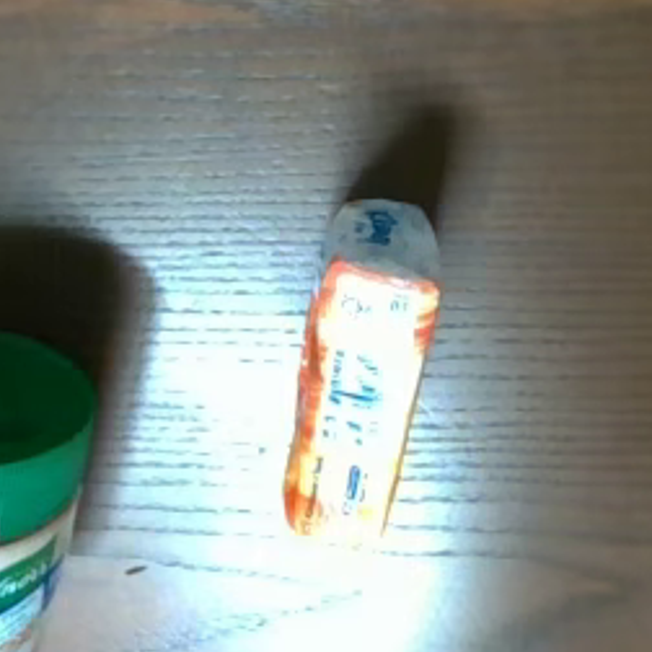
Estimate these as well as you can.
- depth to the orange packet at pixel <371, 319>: 19 cm
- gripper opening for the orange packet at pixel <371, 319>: 3 cm
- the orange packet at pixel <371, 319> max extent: 8 cm
